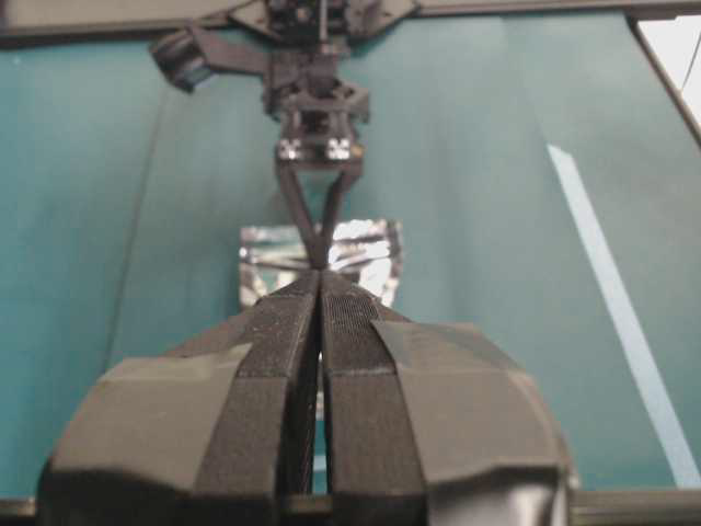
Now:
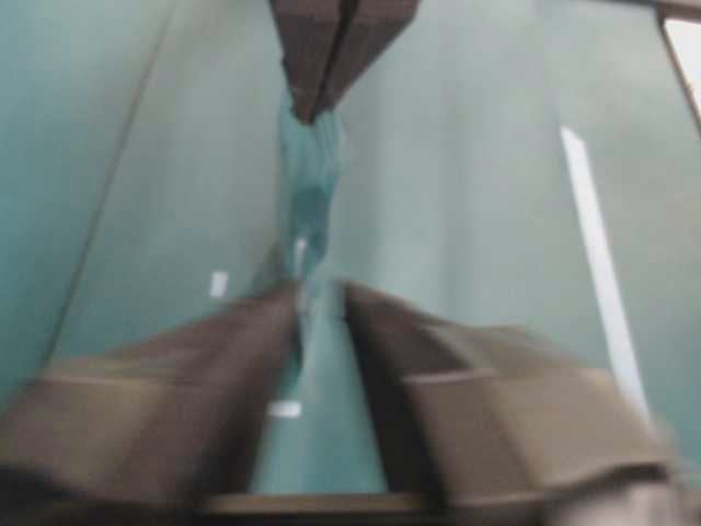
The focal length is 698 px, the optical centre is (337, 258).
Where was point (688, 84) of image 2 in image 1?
[668, 79]
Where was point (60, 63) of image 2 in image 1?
[67, 173]
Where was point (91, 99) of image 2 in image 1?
[99, 202]
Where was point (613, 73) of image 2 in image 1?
[592, 83]
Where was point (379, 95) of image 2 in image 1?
[366, 148]
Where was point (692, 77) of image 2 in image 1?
[672, 70]
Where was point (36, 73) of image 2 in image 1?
[46, 188]
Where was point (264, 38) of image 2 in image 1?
[251, 115]
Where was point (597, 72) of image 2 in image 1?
[576, 85]
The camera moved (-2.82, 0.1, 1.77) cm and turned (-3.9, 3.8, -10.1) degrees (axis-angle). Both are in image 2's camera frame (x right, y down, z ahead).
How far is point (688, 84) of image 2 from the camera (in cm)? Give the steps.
Same point in image 1: (668, 79)
Lens distortion: small
Corrected for the turn = (668, 79) rotated by (3.9, -3.8, 10.1) degrees = (648, 90)
Shift in x = 648 - 688 = -40 px
Pixels from centre = 648 - 337 = 311 px
Depth = (focal length × move right - pixels from centre × move ahead) / shift = (698 × (-2.82) - 311 × 1.77) / (-40) = (-1968.36 - 550.47) / (-40) = -2518.83 / (-40) = 63.0 cm
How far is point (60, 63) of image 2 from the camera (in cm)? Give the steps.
Same point in image 1: (67, 173)
Lens distortion: small
Corrected for the turn = (67, 173) rotated by (3.9, -3.8, 10.1) degrees = (33, 69)
Shift in x = 33 - 60 = -27 px
Pixels from centre = 33 - 337 = -304 px
Depth = (focal length × move right - pixels from centre × move ahead) / shift = (698 × (-2.82) - (-304) × 1.77) / (-27) = (-1968.36 - (-538.08)) / (-27) = -1430.28 / (-27) = 53.0 cm
